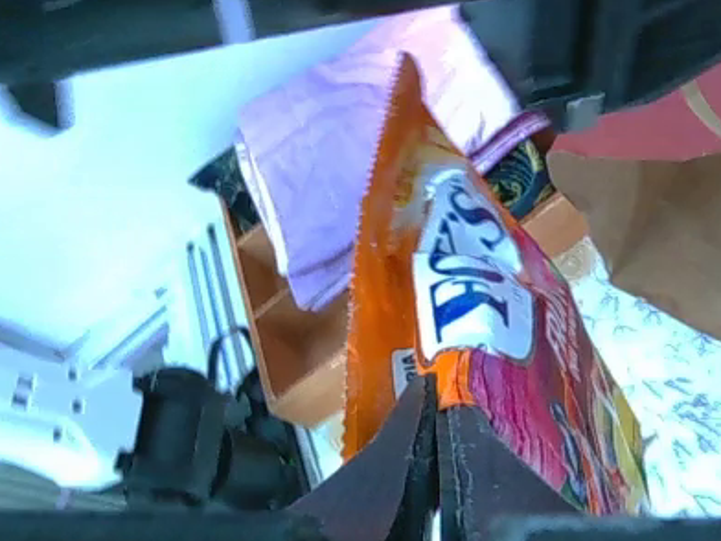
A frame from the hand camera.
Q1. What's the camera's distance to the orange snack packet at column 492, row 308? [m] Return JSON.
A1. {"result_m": 0.158}

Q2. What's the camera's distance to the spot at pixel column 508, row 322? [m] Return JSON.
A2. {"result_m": 0.158}

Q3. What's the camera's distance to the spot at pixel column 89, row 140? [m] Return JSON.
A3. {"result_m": 0.657}

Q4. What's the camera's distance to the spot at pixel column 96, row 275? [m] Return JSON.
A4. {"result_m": 0.765}

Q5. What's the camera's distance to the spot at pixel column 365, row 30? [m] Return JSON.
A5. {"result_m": 0.637}

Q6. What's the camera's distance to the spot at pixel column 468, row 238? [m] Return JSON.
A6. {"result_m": 0.176}

